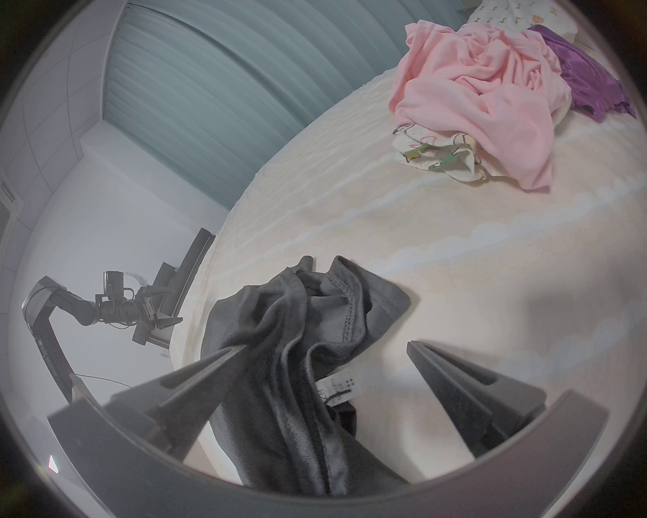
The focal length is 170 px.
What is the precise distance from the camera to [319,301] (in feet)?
0.439

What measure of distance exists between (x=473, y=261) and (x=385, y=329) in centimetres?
7.1

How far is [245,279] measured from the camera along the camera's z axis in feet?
1.039

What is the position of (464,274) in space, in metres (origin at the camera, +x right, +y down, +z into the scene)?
(0.086, 0.009, 0.089)

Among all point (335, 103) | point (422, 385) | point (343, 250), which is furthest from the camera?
point (335, 103)

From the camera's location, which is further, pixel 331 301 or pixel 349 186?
pixel 349 186

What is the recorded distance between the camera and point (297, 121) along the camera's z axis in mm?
1185

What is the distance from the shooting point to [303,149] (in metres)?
0.575

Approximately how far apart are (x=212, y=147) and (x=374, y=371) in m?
2.223

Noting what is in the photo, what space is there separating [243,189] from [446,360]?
2.363 meters

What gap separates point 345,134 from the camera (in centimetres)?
35.4

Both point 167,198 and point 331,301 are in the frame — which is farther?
point 167,198

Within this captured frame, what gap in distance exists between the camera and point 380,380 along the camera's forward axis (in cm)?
9.3

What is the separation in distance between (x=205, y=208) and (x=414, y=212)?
105.34 inches

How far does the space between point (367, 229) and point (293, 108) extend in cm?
152.2

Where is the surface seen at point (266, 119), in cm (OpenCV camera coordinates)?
(-48.1, -118.7, 120.3)

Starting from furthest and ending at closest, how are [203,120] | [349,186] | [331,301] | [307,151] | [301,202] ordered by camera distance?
1. [203,120]
2. [307,151]
3. [301,202]
4. [349,186]
5. [331,301]

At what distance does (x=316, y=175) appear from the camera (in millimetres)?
327

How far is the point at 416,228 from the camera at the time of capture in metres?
0.127

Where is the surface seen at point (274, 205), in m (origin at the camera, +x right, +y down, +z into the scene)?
(-0.123, -0.137, 0.423)

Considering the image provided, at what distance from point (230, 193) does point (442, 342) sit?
2539 mm

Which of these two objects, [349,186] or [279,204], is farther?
[279,204]

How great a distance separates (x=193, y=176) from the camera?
183.3cm
